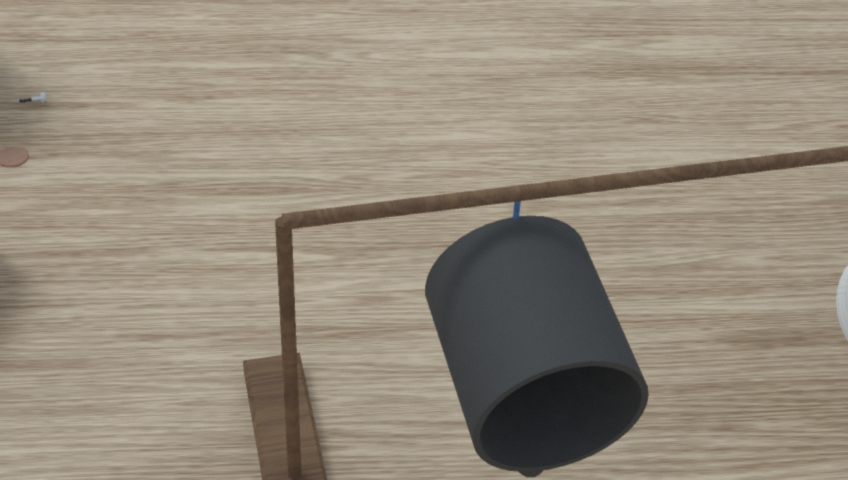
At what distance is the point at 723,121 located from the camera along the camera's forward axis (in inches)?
34.11

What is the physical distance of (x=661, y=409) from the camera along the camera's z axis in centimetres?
67.7

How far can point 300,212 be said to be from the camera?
1.685ft

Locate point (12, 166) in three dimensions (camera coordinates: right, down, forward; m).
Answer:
(-0.254, -0.045, 0.801)

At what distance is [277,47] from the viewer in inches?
35.87

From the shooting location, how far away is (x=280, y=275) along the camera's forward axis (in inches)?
20.86

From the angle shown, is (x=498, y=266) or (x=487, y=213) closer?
(x=498, y=266)

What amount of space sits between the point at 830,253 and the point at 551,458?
12.10 inches

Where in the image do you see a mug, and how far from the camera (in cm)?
[525, 331], 50.3 cm

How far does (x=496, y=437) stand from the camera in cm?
54.2

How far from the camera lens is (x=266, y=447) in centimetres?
63.3

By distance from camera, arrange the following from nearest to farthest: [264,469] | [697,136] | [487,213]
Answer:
[264,469]
[487,213]
[697,136]

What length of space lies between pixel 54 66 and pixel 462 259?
0.456 metres

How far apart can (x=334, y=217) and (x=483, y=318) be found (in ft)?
0.234

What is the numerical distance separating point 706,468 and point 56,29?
54.9 centimetres

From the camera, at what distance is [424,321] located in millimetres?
717

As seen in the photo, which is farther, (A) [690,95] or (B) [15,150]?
(A) [690,95]

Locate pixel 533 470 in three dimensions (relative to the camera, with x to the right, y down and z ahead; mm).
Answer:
(46, 96, 541)
